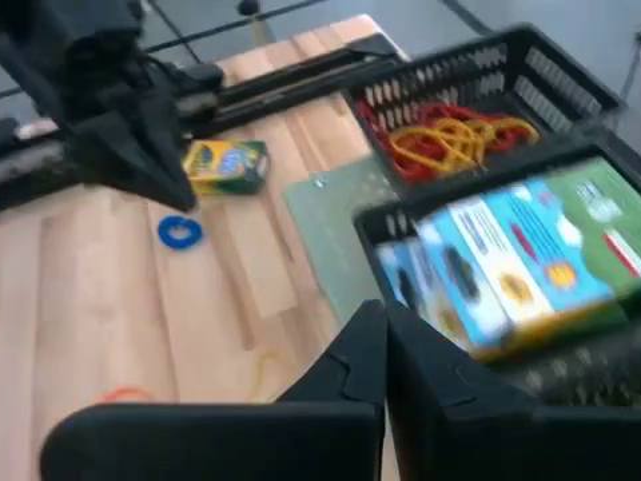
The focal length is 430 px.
How far are the spot at pixel (124, 55) and the printed box seen at (538, 269) from each other?
around 0.294m
is the printed box seen at (538, 269) nearer to camera compared to the yellow-green box seen at (225, 165)
yes
What's the z-distance of the spot at pixel (215, 357) from the camera?
around 0.428m
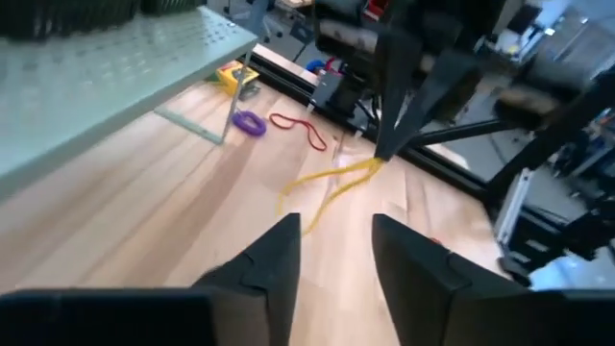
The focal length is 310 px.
How far are the spot at pixel (84, 285) and the spot at pixel (24, 52) from each other?
around 0.164m
is the spot at pixel (501, 90) nearer to camera compared to the spot at pixel (24, 52)
no
What's the z-distance of the spot at pixel (96, 221) from the camera?
around 0.269m
